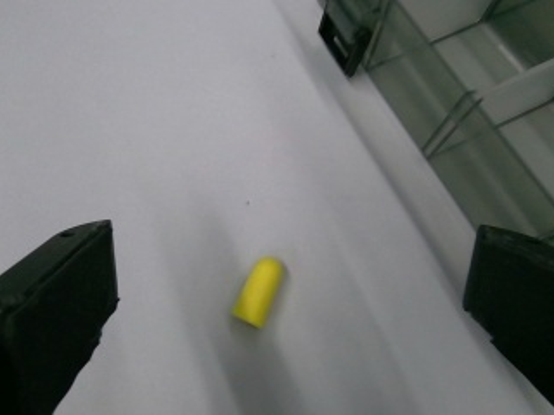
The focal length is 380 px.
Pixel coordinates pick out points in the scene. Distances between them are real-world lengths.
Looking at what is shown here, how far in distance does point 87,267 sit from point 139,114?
0.110 meters

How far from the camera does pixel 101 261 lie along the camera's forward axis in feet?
0.255

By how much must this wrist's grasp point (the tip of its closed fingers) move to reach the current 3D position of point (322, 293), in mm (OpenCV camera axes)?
(15, 25, 28)

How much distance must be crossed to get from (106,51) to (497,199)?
0.179 metres

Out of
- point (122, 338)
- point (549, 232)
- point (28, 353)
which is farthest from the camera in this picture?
point (122, 338)

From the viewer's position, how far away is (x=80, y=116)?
16.6 centimetres

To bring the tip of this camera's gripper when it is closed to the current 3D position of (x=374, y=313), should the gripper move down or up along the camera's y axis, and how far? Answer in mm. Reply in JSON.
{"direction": "down", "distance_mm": 32}

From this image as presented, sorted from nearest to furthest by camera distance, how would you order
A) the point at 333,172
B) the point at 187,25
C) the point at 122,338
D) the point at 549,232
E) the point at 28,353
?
the point at 28,353 < the point at 549,232 < the point at 122,338 < the point at 333,172 < the point at 187,25

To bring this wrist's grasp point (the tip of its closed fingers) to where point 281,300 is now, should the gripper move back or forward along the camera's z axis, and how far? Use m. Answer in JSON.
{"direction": "forward", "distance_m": 0.027}

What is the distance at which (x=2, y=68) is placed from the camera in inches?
6.88

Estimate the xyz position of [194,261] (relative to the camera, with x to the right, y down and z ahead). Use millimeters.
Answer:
(-32, 21, 144)

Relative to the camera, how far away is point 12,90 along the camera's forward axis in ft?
0.559

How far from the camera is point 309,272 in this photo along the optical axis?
0.469 ft

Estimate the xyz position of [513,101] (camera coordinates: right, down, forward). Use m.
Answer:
(0.084, -0.038, 0.139)

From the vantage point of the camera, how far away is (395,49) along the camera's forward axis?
14.0 centimetres

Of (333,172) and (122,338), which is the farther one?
(333,172)

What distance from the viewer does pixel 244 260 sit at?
0.144 m

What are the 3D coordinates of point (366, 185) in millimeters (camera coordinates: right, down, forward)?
(36, -9, 155)

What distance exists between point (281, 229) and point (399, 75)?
7.4 cm

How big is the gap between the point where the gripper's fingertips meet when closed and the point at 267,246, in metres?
0.035

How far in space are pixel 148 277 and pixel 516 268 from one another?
0.118 meters

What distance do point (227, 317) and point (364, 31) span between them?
0.119m

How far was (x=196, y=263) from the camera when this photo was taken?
144 millimetres

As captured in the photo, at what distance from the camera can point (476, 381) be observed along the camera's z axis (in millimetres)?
131

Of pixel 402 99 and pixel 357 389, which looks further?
pixel 402 99

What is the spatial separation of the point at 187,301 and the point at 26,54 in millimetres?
149

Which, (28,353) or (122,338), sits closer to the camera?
(28,353)
